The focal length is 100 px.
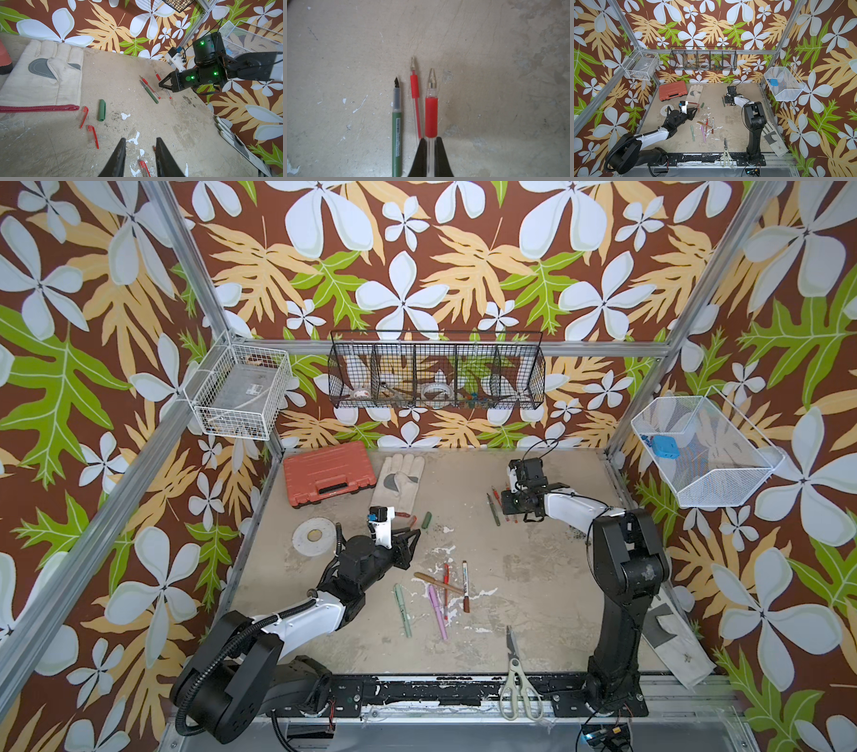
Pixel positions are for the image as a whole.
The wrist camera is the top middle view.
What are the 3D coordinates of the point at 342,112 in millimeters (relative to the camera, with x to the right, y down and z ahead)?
(-121, 32, 141)

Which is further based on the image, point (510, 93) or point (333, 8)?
point (333, 8)

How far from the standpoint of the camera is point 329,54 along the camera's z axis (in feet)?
0.504

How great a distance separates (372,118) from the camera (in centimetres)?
13.8

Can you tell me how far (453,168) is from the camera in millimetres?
127

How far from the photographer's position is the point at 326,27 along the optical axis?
160 mm

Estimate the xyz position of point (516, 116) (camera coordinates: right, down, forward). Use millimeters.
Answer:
(119, 35, 133)

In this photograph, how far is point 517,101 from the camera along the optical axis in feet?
0.446

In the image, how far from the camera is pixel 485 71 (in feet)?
0.469

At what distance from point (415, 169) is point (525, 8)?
0.809ft

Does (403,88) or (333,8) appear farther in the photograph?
(333,8)

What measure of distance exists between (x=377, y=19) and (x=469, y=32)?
0.147 meters

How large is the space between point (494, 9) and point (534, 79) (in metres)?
0.116

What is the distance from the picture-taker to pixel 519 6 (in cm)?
15.5

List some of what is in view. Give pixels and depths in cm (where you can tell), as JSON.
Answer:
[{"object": "uncapped dark green pen", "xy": [396, 131], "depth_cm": 12.5}, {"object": "uncapped red-and-clear pen", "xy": [431, 116]}]

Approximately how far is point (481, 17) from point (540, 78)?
0.392 ft

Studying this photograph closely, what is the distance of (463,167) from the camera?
0.127 meters
